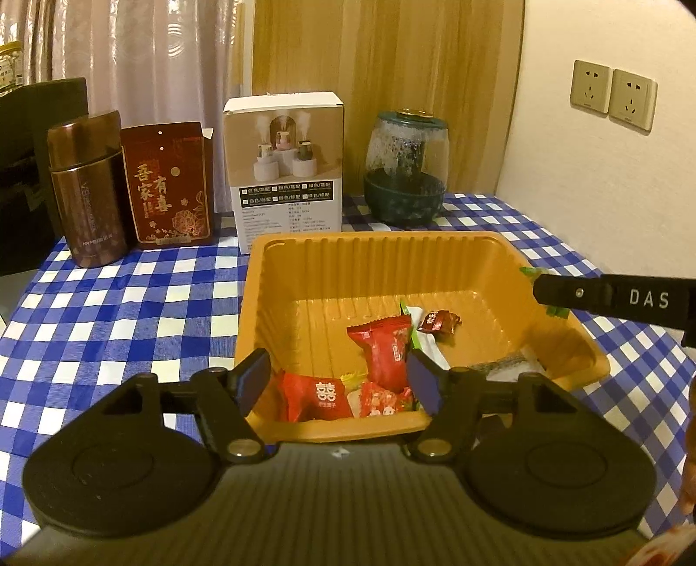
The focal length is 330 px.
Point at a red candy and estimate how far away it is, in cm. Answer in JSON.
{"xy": [310, 398], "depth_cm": 20.7}
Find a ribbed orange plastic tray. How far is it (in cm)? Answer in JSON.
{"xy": [308, 288], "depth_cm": 33.2}
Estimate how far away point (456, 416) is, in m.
0.071
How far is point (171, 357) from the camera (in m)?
0.257
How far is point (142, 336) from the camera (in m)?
0.271
